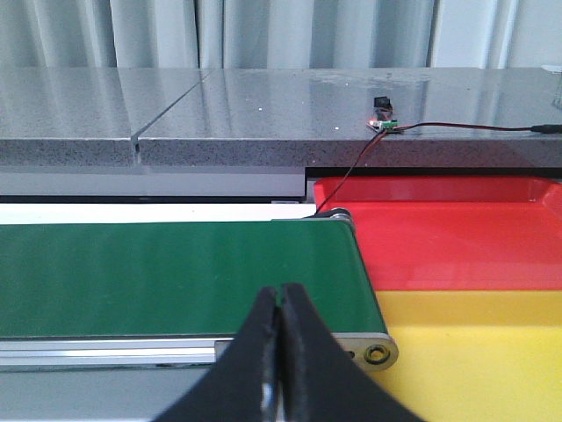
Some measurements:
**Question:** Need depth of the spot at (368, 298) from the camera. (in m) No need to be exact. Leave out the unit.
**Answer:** 0.30

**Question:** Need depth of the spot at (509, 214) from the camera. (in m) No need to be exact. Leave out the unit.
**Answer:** 0.56

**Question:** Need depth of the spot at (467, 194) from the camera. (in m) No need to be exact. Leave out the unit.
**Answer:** 0.59

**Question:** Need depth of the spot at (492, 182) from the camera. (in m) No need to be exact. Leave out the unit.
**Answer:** 0.58

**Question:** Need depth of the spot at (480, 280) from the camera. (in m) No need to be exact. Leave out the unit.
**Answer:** 0.43

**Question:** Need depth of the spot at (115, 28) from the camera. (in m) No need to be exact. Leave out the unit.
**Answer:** 1.18

